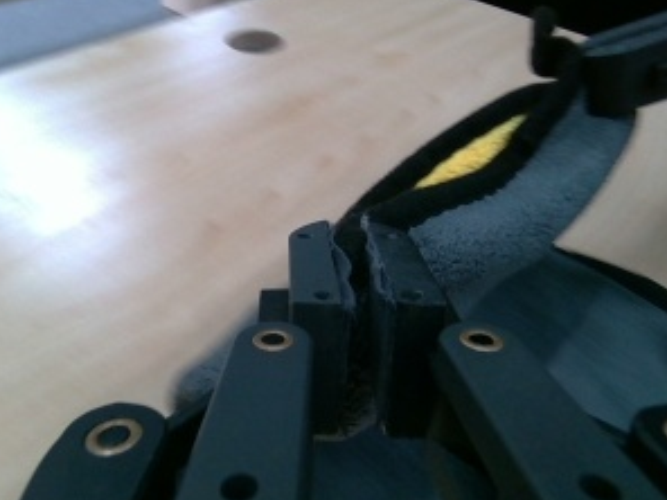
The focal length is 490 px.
1. Compare pixel (406, 21) with pixel (116, 302): which one is closer to the camera?
Pixel (116, 302).
2. delta depth pixel (636, 375) vs pixel (465, 381)? No need to be exact.
16 cm.
3. Who's closer to the camera, pixel (638, 167) or pixel (190, 289)?
Pixel (190, 289).
4. For this image, determine the depth of pixel (555, 399). No need to be exact.
6 cm.
5. How far do you reckon pixel (638, 167) is from pixel (636, 375)? No need to be exact.
18 cm.
6. How much is the distance from pixel (465, 381) to pixel (555, 399)? No need to be exact.
1 cm.
